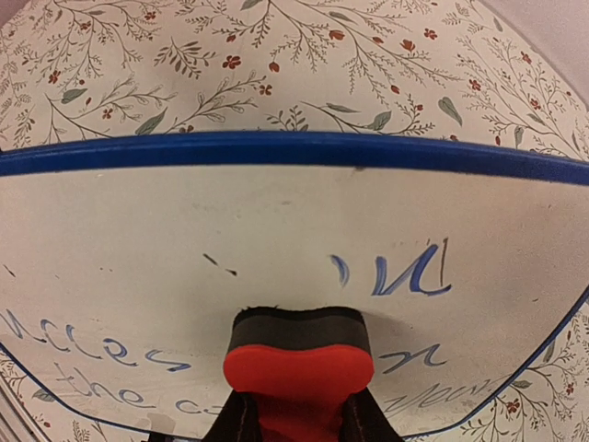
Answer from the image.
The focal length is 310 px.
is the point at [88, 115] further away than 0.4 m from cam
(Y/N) N.
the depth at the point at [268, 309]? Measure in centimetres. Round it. The point at [268, 309] sits about 8 cm away.
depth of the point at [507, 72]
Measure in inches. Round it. About 11 in from the camera.
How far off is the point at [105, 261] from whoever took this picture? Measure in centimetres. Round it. I'd say 7 cm.
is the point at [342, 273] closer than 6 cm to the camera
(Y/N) N.
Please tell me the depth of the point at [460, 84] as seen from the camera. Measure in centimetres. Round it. Its depth is about 27 cm.
